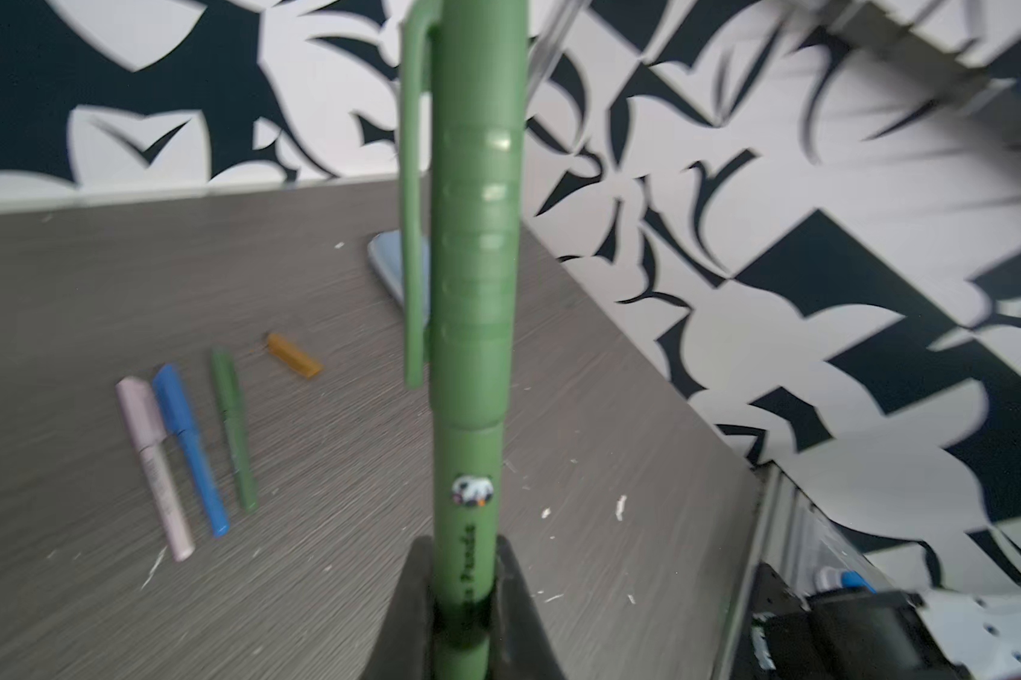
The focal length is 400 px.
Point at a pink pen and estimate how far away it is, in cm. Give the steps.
Position in the image: (138, 403)
Endpoints: (129, 376), (188, 555)
Apparent size = √((188 - 129)² + (555 - 376)²) = 188 px
Real size ≈ 13.8 cm
Depth = focal length × real size / apparent size = 400 × 13.8 / 188 = 29.4 cm
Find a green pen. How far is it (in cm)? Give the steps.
Position in the image: (231, 406)
Endpoints: (218, 349), (253, 510)
Apparent size = √((253 - 218)² + (510 - 349)²) = 165 px
Real size ≈ 13.7 cm
Depth = focal length × real size / apparent size = 400 × 13.7 / 165 = 33.2 cm
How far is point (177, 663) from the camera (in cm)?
24.9
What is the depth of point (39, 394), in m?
0.296
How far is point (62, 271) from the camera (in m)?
0.354
